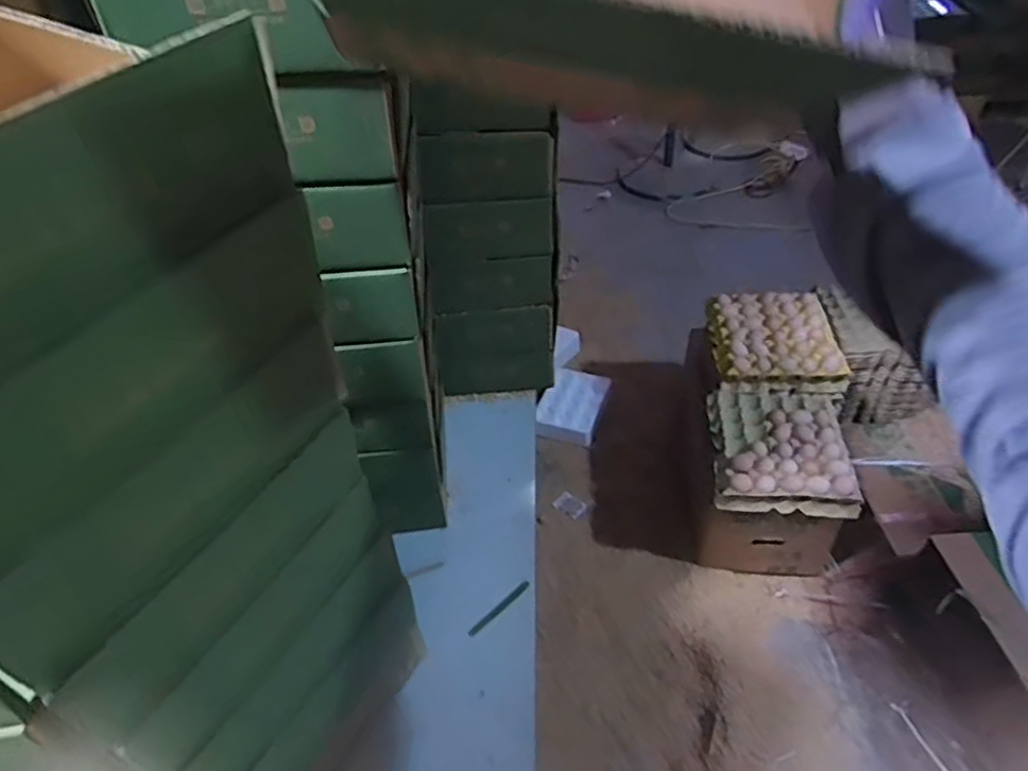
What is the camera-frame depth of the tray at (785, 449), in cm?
152.9
